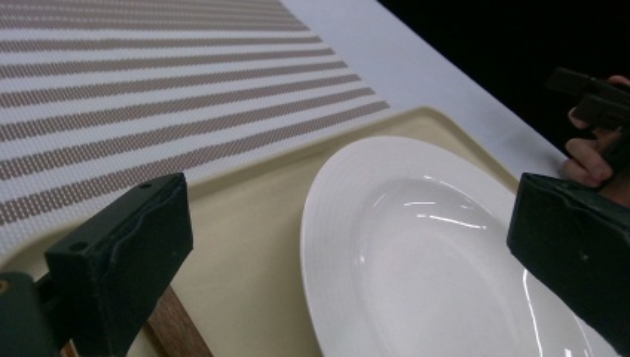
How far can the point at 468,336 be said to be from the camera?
0.598ft

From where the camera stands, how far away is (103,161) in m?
0.167

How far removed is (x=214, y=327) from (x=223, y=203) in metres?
0.064

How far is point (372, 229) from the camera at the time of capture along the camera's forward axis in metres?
0.194

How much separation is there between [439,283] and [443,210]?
2.10 inches

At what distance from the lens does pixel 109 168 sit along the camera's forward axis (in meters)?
0.165

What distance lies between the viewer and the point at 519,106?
63.0 centimetres

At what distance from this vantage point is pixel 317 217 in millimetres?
156

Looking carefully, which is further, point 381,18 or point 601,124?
point 381,18

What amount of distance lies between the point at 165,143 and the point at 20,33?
0.115 meters

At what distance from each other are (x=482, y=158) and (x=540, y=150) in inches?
6.79

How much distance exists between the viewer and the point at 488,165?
0.330 m

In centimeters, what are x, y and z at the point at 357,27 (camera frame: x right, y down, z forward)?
(6.0, -21.5, 45.8)

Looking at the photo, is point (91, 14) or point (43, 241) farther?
point (91, 14)

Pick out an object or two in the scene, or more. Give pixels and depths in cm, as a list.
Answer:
- brown wooden handle (176, 327): 12.3 cm

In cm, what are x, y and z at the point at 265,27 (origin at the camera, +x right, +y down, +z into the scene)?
(-5.3, -15.9, 33.9)

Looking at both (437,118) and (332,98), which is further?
(437,118)

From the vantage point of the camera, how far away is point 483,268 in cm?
21.8
